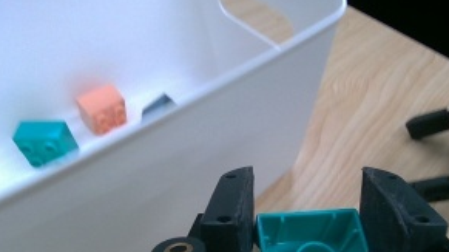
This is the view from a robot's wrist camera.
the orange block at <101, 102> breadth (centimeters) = 3
